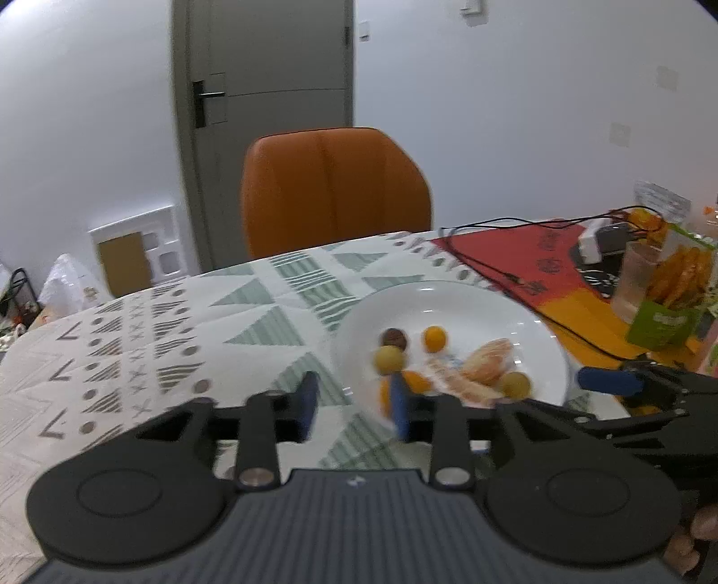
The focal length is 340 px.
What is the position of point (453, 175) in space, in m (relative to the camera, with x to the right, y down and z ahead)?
(0.344, -0.438, 1.084)

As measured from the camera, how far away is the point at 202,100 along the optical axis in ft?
3.888

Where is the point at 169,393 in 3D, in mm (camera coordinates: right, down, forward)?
(-165, 83, 256)

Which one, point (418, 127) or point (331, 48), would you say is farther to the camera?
point (331, 48)

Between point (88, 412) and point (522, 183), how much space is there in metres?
1.044

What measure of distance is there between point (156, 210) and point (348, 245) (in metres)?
1.270

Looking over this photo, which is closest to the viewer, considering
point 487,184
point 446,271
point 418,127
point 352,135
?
point 446,271

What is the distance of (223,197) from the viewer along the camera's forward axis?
1.470 metres

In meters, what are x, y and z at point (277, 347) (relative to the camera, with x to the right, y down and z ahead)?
(-0.075, 0.046, 0.311)

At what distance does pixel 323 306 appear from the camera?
14.43 inches

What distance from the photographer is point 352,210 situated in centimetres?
78.0

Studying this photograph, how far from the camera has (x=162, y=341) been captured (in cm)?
31.3

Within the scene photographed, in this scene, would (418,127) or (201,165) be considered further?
(201,165)

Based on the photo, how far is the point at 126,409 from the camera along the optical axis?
0.771 ft

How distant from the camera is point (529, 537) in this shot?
3.9 cm

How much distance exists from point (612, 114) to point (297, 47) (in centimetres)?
137.3

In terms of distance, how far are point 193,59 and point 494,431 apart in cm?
165.0

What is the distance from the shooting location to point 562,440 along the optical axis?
64 mm

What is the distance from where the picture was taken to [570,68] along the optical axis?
540mm

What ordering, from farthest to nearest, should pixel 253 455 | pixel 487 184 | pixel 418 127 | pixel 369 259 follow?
1. pixel 418 127
2. pixel 487 184
3. pixel 369 259
4. pixel 253 455

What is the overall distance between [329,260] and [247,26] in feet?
4.635

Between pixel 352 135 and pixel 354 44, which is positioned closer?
pixel 352 135

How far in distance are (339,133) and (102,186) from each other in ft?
3.909
